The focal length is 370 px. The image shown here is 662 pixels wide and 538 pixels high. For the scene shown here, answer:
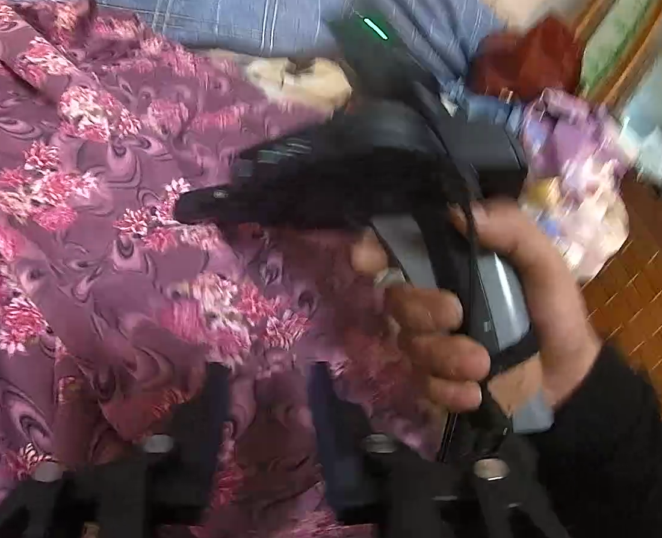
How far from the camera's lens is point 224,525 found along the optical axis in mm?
145

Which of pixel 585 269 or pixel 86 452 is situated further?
pixel 585 269

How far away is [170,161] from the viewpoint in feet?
0.72

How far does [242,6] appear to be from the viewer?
40.3 centimetres

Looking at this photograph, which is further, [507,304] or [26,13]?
[26,13]

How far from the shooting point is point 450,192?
0.12 metres

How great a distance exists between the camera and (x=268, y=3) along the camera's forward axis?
1.381 feet

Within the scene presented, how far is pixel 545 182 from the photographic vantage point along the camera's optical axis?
0.60m

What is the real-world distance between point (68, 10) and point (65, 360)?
357 mm

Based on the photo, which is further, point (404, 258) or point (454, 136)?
point (404, 258)

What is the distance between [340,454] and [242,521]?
115mm

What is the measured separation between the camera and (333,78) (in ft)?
1.67

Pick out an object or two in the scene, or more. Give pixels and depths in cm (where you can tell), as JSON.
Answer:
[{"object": "black sleeve", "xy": [648, 474]}, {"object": "wooden cabinet", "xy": [648, 293]}, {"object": "purple floral-print fabric garment", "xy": [58, 257], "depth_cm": 14.4}]

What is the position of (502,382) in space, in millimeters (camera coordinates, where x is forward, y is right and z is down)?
(137, 73, 46)

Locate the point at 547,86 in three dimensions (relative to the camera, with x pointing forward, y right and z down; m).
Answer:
(0.643, 0.495, -0.393)

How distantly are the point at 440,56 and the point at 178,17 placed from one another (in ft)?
1.85

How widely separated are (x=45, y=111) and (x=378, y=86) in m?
0.22

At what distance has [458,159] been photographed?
113 millimetres
